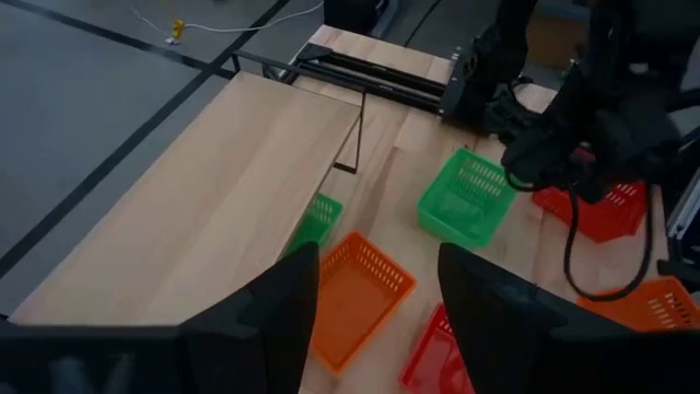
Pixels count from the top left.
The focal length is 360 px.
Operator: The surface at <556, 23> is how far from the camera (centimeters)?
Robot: 198.1 cm.
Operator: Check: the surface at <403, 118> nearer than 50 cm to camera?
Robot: No.
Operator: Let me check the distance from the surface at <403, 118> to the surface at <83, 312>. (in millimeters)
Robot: 576 mm.
